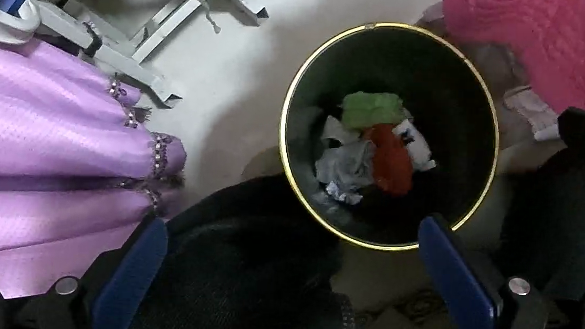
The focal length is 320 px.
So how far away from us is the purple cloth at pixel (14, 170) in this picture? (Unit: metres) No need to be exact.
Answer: 0.18 m
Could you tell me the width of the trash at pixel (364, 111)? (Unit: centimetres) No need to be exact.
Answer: 5 cm
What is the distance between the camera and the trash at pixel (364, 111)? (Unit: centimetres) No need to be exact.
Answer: 49 cm
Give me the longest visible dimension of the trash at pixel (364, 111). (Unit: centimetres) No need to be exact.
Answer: 10 cm
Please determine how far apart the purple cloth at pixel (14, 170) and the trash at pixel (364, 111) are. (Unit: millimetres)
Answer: 455 mm
